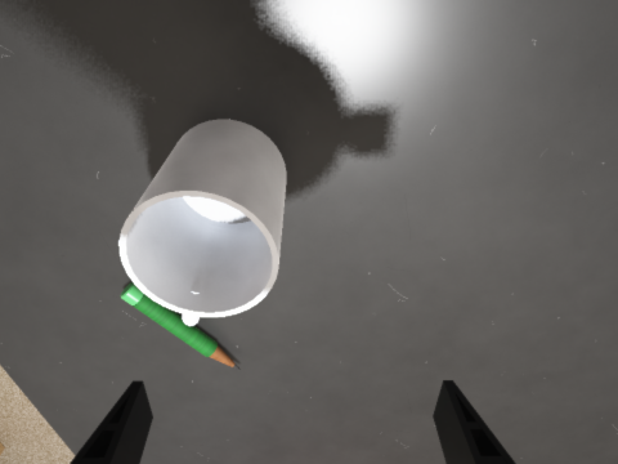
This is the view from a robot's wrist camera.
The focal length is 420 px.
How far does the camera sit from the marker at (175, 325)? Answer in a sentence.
Relative to the camera, the marker at (175, 325) sits at a depth of 33.8 cm.
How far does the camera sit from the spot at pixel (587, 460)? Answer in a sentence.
Relative to the camera, the spot at pixel (587, 460) sits at a depth of 47.6 cm.
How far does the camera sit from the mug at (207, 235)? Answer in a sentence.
Relative to the camera, the mug at (207, 235) sits at a depth of 27.8 cm.
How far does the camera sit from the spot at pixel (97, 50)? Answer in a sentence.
Relative to the camera, the spot at pixel (97, 50) sits at a depth of 23.5 cm.
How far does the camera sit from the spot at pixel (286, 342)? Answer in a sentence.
Relative to the camera, the spot at pixel (286, 342) sits at a depth of 36.8 cm.
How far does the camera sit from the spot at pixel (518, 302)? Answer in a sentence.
Relative to the camera, the spot at pixel (518, 302) sits at a depth of 34.3 cm.
